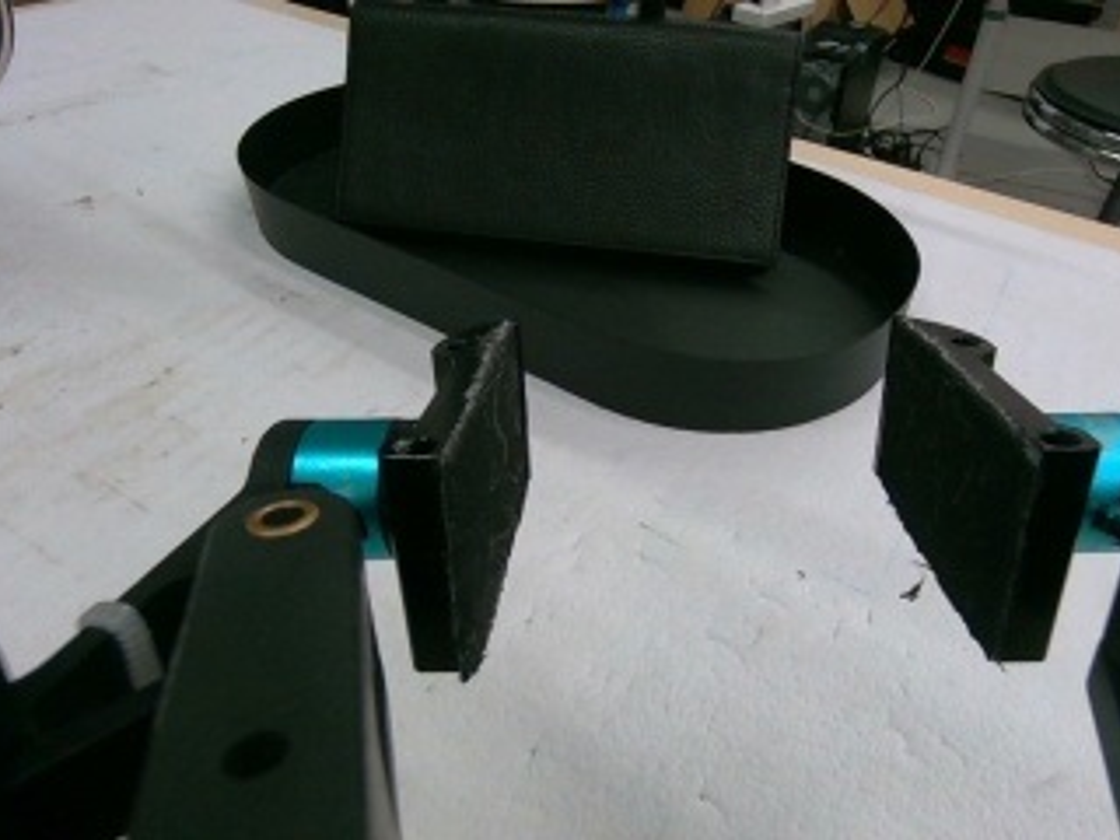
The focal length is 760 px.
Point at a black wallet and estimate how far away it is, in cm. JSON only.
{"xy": [554, 127], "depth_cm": 30.7}
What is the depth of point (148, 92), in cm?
43.5
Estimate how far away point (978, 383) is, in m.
0.09
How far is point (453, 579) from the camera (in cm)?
8.3
